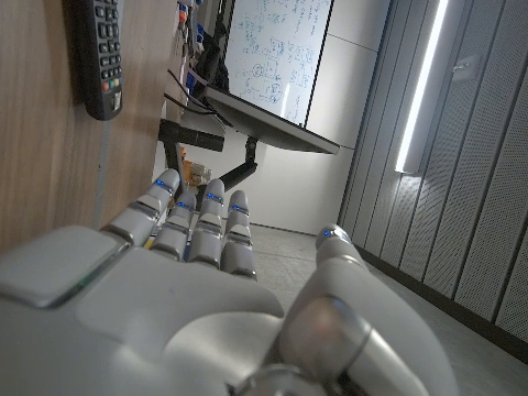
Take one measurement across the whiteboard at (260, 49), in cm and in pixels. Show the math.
Real span ≈ 73.5 cm
Edges: (227, 43), (317, 62)
Span in pixels = √((317 − 227)² + (62 − 43)²) = 92 px
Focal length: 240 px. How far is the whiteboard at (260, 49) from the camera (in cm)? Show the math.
Depth = focal length × real span ÷ span in pixels = 240 × 73.5 ÷ 92 = 191.7 cm
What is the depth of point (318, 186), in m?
2.42
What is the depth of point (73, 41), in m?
0.18
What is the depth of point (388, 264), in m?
1.81
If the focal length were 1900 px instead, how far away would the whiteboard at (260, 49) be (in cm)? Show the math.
Depth = focal length × real span ÷ span in pixels = 1900 × 73.5 ÷ 92 = 1517.9 cm
